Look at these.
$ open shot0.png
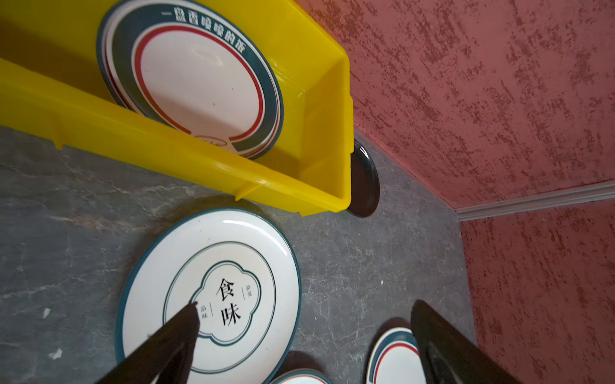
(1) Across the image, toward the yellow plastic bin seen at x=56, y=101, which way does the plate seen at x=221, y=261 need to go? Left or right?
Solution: Left
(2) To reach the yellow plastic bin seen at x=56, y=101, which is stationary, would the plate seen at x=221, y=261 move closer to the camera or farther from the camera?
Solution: Closer
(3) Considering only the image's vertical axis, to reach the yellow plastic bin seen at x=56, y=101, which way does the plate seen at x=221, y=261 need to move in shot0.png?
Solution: Up
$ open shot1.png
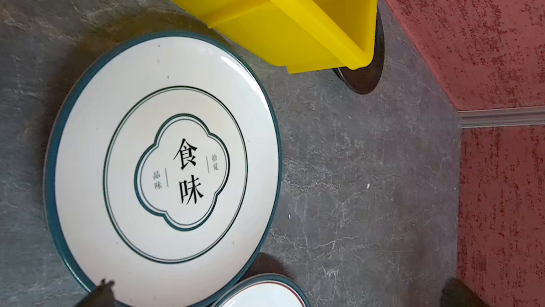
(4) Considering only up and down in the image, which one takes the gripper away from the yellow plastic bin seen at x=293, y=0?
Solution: Down
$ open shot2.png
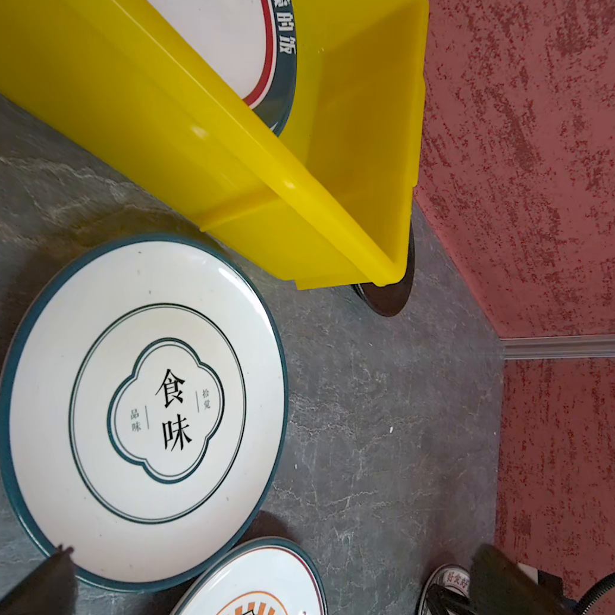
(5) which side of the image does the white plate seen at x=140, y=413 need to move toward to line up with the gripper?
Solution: Right
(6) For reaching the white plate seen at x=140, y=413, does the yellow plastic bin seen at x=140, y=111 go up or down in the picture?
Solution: Down
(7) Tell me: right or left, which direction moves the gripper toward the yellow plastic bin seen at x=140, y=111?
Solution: Left
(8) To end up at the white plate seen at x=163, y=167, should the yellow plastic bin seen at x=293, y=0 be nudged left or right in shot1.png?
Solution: Left
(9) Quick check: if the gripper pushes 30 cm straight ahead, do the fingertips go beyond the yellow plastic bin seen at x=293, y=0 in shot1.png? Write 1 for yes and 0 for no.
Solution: 1
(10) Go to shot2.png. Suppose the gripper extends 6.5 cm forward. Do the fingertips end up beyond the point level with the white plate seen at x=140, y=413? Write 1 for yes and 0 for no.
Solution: 0
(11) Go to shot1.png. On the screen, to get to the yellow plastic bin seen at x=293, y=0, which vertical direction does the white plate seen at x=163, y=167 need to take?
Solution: Up
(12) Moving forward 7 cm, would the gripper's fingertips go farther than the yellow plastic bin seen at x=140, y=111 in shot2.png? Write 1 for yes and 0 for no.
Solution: 0
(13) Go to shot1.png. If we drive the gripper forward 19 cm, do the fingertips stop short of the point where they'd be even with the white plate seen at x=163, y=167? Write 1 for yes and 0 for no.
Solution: 0
